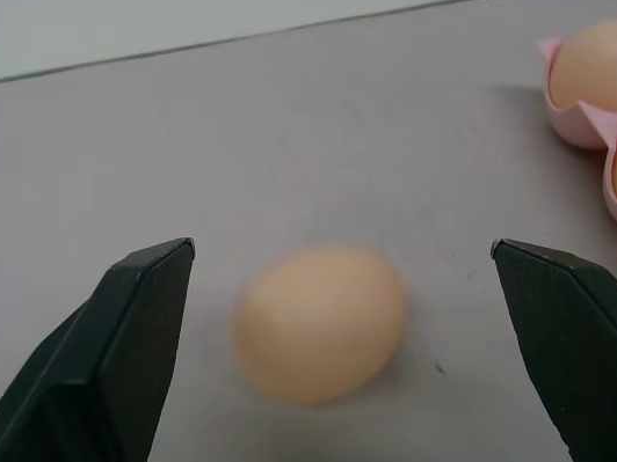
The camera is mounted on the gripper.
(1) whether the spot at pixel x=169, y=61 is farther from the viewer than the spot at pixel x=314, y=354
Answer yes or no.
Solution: yes
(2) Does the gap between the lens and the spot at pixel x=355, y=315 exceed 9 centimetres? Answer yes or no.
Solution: yes
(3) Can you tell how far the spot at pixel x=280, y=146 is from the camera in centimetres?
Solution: I'd say 18.0 centimetres.
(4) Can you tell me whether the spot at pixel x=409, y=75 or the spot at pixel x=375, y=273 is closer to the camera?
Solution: The spot at pixel x=375, y=273, it seems.
